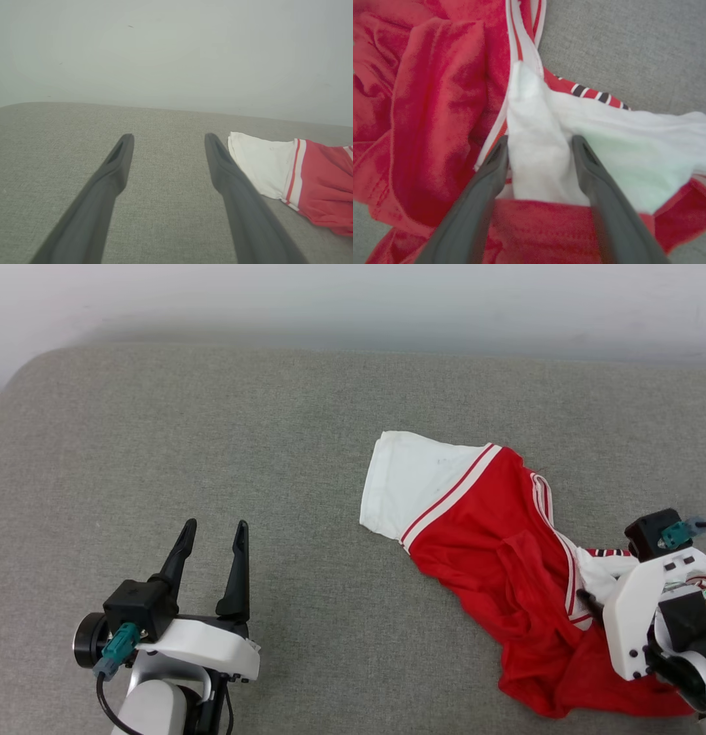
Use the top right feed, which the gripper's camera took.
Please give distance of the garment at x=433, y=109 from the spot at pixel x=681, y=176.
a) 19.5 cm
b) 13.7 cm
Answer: b) 13.7 cm
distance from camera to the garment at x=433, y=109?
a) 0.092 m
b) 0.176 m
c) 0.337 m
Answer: a) 0.092 m
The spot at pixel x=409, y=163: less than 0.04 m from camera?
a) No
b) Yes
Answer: a) No
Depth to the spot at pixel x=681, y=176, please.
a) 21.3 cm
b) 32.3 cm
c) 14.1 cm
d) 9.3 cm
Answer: d) 9.3 cm
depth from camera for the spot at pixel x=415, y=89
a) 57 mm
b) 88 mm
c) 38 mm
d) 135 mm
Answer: b) 88 mm
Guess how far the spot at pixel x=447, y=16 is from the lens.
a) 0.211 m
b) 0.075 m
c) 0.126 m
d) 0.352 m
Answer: c) 0.126 m
